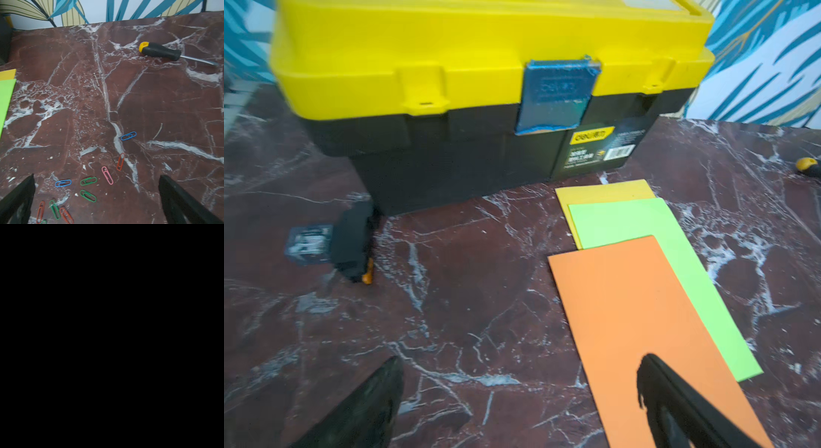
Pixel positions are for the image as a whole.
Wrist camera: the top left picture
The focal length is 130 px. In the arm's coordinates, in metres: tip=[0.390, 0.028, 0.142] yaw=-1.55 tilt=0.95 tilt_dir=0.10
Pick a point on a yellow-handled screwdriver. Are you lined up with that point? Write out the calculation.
Yellow-handled screwdriver: at (160, 52)
Going straight down, the gripper lands at: (105, 181)
Error right in the image ≈ 0.128 m
Error up in the image ≈ 0.236 m
Image right, in the arm's axes = (cos(yaw), sin(yaw)) = (cos(-1.55), sin(-1.55)) = (0.021, -1.000)
Image up, in the arm's axes = (-sin(yaw), cos(yaw)) = (1.000, 0.021)
Move = error right × image right + error up × image up = 0.128 × (0.021, -1.000) + 0.236 × (1.000, 0.021) = (0.239, -0.123) m
New position = tip + move = (0.390, 0.028) + (0.239, -0.123) = (0.629, -0.095) m
Length of the move = √(0.239² + (-0.123)²) = 0.269 m
Lined up (within 0.02 m)? 0.269 ≥ 0.02, so no
